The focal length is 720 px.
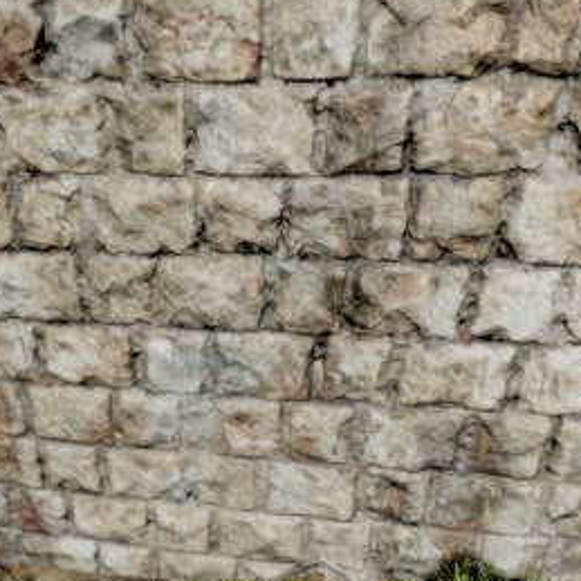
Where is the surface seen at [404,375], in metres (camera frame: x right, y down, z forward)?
(0.66, 0.55, 4.62)

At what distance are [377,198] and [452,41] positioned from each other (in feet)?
2.61

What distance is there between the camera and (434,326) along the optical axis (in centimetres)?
449

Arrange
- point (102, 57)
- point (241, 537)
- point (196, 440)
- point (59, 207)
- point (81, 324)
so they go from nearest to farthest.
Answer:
1. point (102, 57)
2. point (59, 207)
3. point (81, 324)
4. point (196, 440)
5. point (241, 537)

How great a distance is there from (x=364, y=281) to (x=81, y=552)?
3079 millimetres

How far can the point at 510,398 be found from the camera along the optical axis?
4.67m

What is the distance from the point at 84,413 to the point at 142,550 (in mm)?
1295

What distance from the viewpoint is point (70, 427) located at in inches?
189

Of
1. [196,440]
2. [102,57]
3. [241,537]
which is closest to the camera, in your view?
[102,57]

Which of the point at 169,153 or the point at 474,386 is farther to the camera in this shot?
the point at 474,386

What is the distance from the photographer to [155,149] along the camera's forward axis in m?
4.08

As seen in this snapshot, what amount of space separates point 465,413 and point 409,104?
1.90 m

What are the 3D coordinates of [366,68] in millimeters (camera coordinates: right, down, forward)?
(323, -1065, 3952)

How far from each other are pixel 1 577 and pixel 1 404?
1635 mm

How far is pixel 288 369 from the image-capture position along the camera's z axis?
15.1 ft

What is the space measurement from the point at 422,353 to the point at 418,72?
157cm

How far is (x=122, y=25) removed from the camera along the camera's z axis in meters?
3.85

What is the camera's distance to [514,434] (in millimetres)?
4771

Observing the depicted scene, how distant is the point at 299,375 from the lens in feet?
15.2

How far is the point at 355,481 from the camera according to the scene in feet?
16.2

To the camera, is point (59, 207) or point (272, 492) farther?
point (272, 492)

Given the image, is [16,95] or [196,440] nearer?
[16,95]

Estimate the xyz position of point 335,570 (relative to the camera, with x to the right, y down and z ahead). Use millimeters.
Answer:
(317, 2082, 5246)
